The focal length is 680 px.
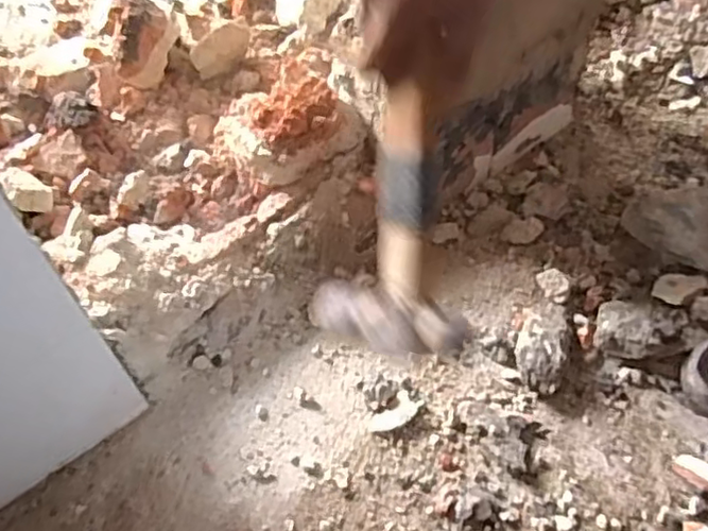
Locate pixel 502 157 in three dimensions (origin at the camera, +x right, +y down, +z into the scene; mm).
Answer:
(156, -113, 714)

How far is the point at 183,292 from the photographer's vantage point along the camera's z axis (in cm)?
59.0

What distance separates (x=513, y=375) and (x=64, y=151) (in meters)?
0.492

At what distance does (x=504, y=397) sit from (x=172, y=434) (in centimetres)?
28.3

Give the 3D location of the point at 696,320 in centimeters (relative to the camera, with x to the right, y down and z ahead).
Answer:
(30.5, 4.9, 60.9)

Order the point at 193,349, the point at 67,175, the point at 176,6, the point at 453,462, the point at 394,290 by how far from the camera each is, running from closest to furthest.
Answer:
the point at 394,290 < the point at 453,462 < the point at 193,349 < the point at 67,175 < the point at 176,6

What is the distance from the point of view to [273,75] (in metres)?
0.758

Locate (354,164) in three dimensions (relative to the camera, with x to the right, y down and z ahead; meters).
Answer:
(0.000, -0.097, 0.653)

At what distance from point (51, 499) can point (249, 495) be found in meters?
0.160

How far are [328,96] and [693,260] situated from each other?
1.206 ft

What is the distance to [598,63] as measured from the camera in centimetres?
80.3

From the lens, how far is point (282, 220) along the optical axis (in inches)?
24.65

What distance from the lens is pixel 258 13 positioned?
844 mm

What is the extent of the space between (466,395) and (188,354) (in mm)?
248

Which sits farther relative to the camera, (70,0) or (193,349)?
(70,0)

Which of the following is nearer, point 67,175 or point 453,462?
point 453,462

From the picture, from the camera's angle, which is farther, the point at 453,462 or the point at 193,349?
the point at 193,349

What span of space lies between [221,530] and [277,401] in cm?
11.2

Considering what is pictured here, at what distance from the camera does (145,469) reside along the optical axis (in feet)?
1.833

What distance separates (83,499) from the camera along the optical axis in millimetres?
545

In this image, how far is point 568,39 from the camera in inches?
25.74

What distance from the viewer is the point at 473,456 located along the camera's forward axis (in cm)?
55.3

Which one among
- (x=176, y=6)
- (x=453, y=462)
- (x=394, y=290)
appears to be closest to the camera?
(x=394, y=290)
